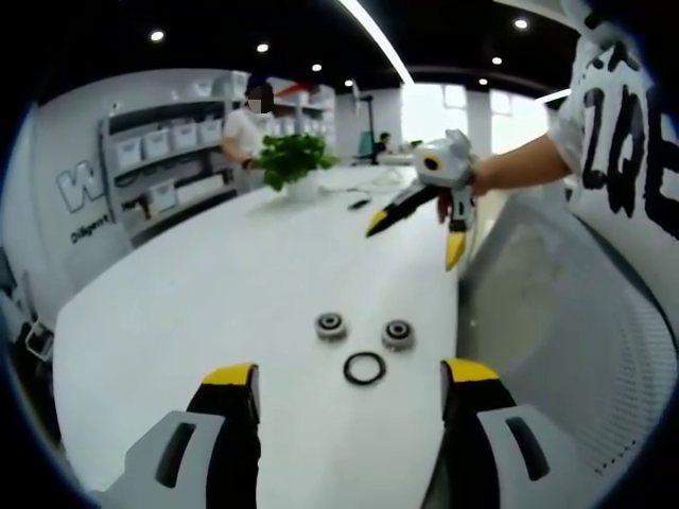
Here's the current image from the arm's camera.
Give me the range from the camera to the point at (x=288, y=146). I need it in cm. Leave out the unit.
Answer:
79.4
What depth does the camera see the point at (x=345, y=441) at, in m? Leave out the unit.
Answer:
0.162
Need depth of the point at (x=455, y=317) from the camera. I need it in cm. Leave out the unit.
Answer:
29.3
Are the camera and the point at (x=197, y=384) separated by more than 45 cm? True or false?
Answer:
false
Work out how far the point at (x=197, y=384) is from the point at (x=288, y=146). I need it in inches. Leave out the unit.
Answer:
33.3
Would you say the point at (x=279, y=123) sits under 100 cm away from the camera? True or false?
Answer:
false
